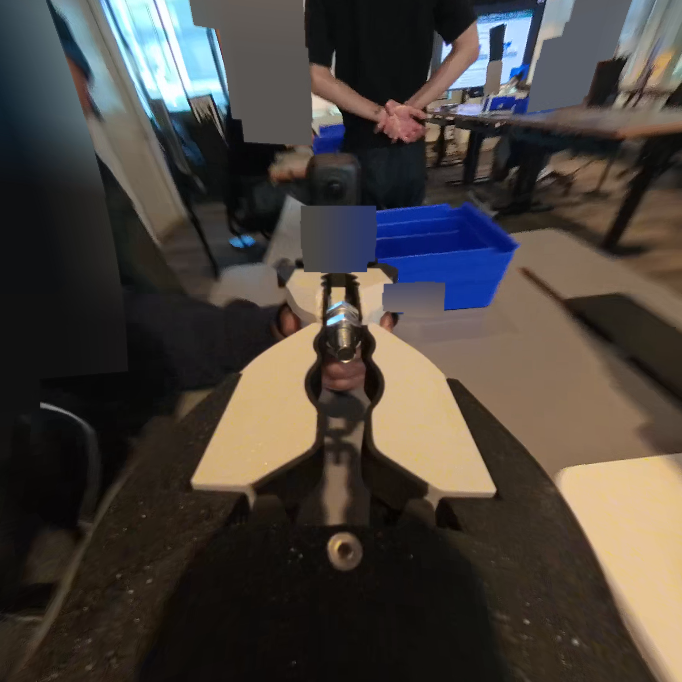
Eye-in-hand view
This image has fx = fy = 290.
Checking: how far is the spot at pixel (128, 426) from my camera right now, in cm?
Answer: 33.4
Is it the spot at pixel (648, 221) or the spot at pixel (230, 169) that's closer to the camera?
Answer: spot at pixel (230, 169)
Is the spot at pixel (208, 475) nearer to the point the photo was taken from than the spot at pixel (388, 248)? Reply YES or NO.
Answer: YES
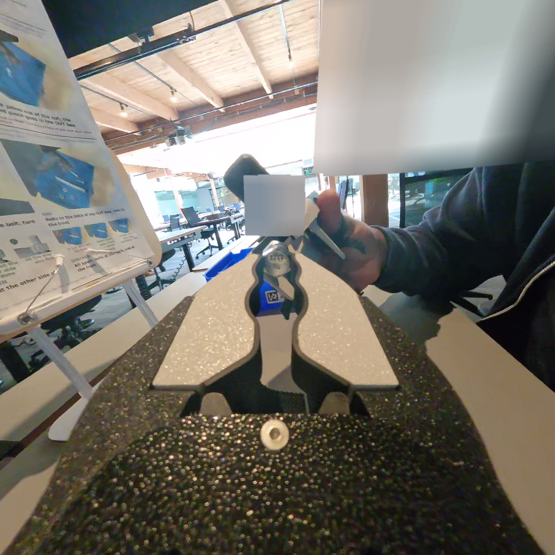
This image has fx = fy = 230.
Checking: how far is the spot at pixel (96, 221) from my camera right now, in cm?
Answer: 35.7
Is it the spot at pixel (536, 438) or the spot at pixel (469, 208) that's closer to the camera?
Answer: spot at pixel (536, 438)
Is the spot at pixel (83, 312) nearer to the point the photo was taken from than the spot at pixel (45, 432)? Reply YES or NO.
Answer: NO
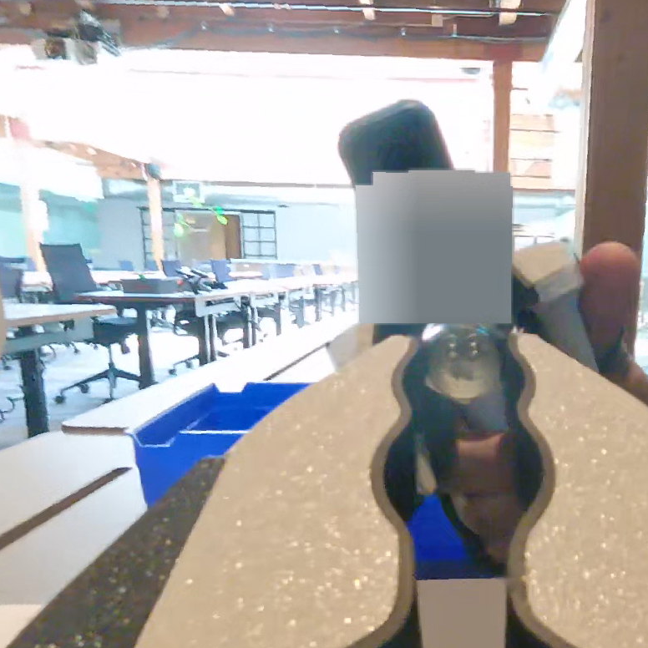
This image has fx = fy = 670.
Checking: how far is the spot at pixel (123, 636) from my camera right now, in cm?
Answer: 7.2
Is it the spot at pixel (323, 367) or the spot at pixel (397, 526) that's closer to the camera?
Answer: spot at pixel (397, 526)
Is the spot at pixel (426, 585) nearer to the point the photo was taken from than the spot at pixel (615, 479)? Reply YES or NO.
Answer: NO
